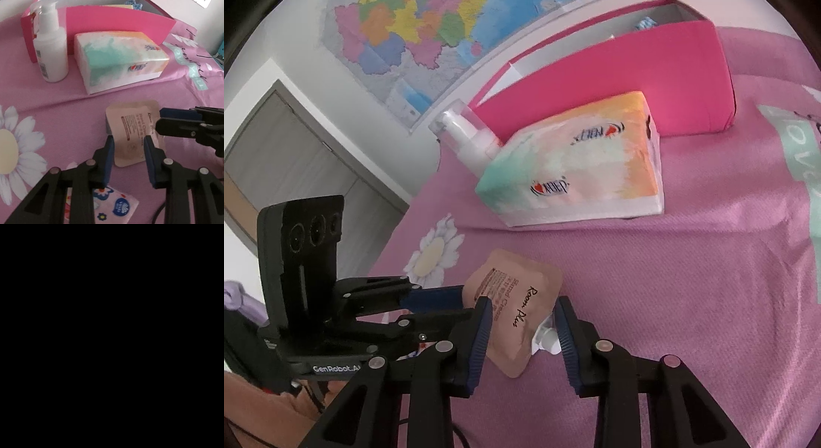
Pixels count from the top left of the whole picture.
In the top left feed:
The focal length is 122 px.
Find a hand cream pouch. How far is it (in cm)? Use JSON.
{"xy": [132, 123], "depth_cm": 13.3}
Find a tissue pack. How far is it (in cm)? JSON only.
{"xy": [118, 64], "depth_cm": 13.0}
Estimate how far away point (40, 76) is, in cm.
14.6
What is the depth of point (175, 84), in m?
0.220
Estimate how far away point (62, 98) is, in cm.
13.9
